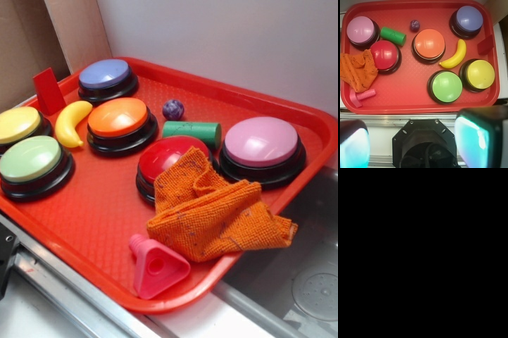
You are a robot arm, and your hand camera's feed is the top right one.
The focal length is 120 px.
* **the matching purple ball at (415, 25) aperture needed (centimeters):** 2.6
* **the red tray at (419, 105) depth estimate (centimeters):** 29.6
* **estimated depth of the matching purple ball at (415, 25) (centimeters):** 28.7
